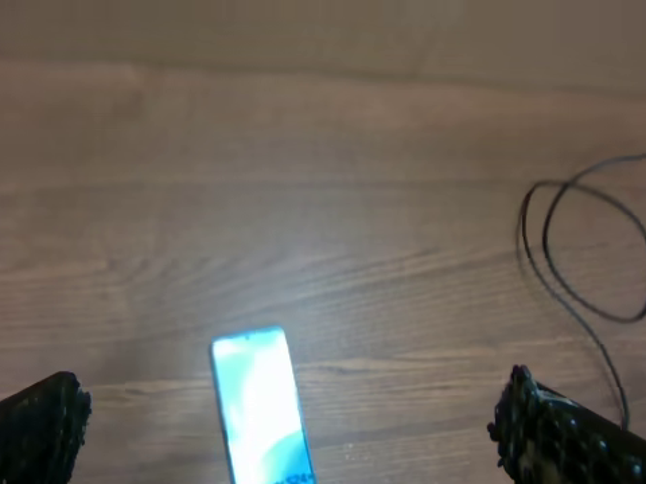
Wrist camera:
Operator: Which of pixel (121,347) and pixel (458,406) is at the front, depth-wise? Reply in plain English.
Robot: Pixel (121,347) is closer.
Operator: How far is pixel (351,34) from me, looking through this camera? Reply in plain English.
Robot: Pixel (351,34) sits about 0.536 m away.
Operator: distance pixel (408,167) and pixel (245,187)
Reply in plain English.
Robot: About 0.214 m, straight-line.
Operator: Between pixel (386,453) and pixel (408,167), which is nearer the lens? Reply in plain English.
Robot: It looks like pixel (386,453) is nearer.
Operator: Camera-to-pixel (288,206) range? Reply in plain English.
Robot: I'd estimate 0.510 m.
Operator: Depth of pixel (245,187) from the viewer? Reply in plain English.
Robot: Close to 0.504 m.
Operator: How far apart are pixel (351,34) and pixel (386,453) in real space, point to point? Reply in plain English.
Robot: Looks like 0.479 m.
